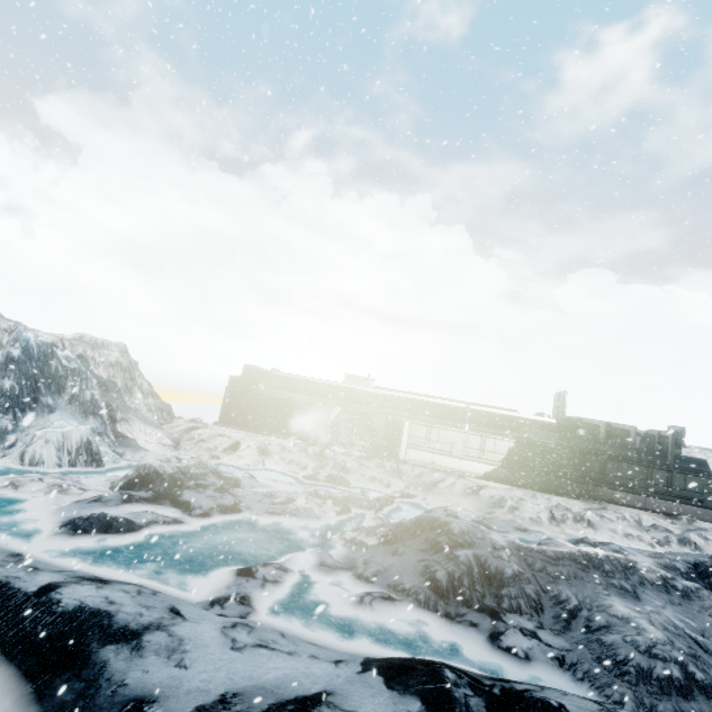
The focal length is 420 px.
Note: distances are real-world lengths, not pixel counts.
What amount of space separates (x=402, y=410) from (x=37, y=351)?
2663 cm

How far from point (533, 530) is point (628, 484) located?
9628mm

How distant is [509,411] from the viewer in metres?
31.6

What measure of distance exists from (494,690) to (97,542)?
10.1 m

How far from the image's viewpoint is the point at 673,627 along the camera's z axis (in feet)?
35.6

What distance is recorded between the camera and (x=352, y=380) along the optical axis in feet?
119

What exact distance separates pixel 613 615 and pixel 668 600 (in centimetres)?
305

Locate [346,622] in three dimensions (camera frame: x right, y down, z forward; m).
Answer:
(-0.23, 6.12, 9.97)

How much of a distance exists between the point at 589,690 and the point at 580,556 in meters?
4.46

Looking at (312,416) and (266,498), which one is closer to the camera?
(266,498)

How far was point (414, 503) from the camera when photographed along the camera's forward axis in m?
22.4

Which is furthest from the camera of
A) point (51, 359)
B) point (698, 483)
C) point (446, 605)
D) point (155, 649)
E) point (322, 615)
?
point (698, 483)

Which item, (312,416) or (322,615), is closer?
(322,615)

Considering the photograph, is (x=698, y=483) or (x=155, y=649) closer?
(x=155, y=649)

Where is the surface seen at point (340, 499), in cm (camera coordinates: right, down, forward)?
(-65, 609, 1814)

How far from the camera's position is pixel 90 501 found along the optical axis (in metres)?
13.6

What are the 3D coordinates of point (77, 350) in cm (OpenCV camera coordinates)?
(-1784, -37, 2686)

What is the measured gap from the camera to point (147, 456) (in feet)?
69.6

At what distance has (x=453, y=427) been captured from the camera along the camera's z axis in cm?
2877

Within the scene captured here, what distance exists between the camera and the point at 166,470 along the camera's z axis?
16.2 metres

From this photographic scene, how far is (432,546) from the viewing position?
42.9ft

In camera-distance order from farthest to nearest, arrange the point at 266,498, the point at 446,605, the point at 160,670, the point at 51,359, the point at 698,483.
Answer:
the point at 698,483
the point at 51,359
the point at 266,498
the point at 446,605
the point at 160,670

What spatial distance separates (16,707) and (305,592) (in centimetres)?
620
